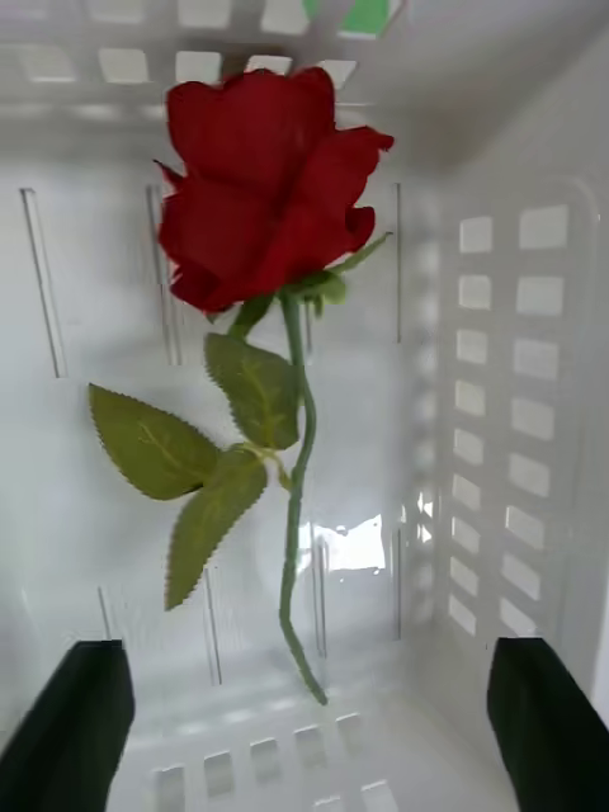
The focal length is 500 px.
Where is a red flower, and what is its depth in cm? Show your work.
Pixel: (267, 182)
Edge pixels: (270, 71), (280, 285)
Size in pixels = sqrt((280 - 270)^2 + (285 - 71)^2) = 214 px
True size: about 5.9 cm
Depth = focal length * true size / size in pixels = 500 * 5.9 / 214 = 13.8 cm
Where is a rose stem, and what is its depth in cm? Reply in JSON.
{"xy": [291, 308], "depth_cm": 22.3}
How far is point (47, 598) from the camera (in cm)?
23.0
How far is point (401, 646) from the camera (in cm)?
29.6
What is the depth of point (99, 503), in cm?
22.4
